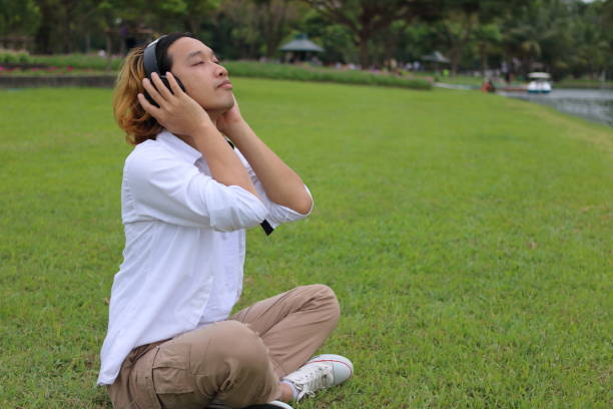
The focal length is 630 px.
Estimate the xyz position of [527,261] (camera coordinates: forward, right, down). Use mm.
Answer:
(4758, 1672, 429)

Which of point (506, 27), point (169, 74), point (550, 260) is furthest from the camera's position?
point (506, 27)

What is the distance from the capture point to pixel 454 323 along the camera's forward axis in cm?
354

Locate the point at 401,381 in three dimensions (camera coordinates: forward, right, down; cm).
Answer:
(287, 43, 81)

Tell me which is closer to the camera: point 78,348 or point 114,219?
point 78,348

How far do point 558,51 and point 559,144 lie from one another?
217 feet

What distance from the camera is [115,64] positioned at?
27.6 m

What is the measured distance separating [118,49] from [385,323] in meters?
62.3

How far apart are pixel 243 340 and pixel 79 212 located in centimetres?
408

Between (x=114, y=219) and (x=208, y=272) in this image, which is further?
(x=114, y=219)

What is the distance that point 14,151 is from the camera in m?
8.27

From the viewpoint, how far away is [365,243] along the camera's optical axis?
5.08 metres

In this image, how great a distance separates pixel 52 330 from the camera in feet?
10.9

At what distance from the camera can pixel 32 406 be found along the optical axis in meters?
2.58

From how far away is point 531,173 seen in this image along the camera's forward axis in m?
8.54

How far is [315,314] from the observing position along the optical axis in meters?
2.52

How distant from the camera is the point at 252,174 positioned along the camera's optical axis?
243cm

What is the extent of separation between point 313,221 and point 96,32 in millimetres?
63991

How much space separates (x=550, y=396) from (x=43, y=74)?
723 inches

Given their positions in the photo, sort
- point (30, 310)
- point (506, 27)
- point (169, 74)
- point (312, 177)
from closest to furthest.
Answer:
point (169, 74)
point (30, 310)
point (312, 177)
point (506, 27)

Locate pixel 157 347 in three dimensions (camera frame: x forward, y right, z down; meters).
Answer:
(2.07, -0.49, 0.47)

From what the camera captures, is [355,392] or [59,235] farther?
[59,235]

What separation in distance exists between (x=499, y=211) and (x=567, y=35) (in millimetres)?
72657
